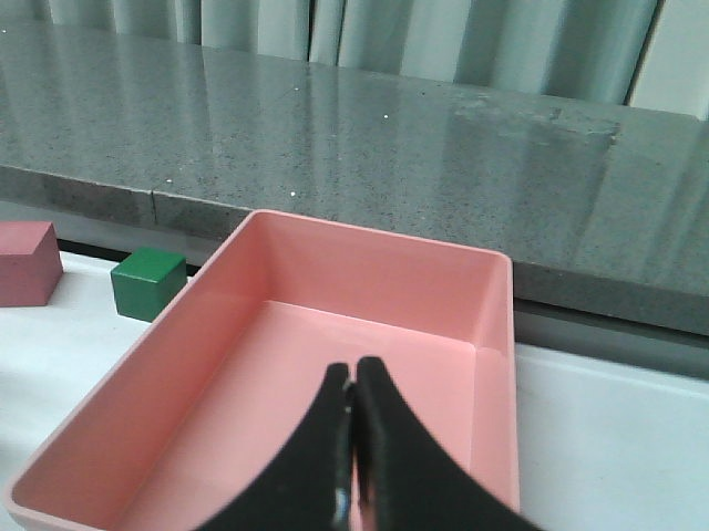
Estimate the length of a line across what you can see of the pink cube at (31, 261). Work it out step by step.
True size ≈ 8.2 cm
Opposite edges: (31, 221), (31, 305)
Apparent size = 305 - 221 = 84 px
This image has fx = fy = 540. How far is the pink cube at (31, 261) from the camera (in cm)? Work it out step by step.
Distance = focal length × true size / apparent size = 540 × 8.2 / 84 = 52.7 cm
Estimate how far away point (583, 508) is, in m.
0.388
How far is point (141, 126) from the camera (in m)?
0.690
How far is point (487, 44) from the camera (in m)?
1.058
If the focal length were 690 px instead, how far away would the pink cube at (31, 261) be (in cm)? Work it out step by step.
Distance = focal length × true size / apparent size = 690 × 8.2 / 84 = 67.4 cm
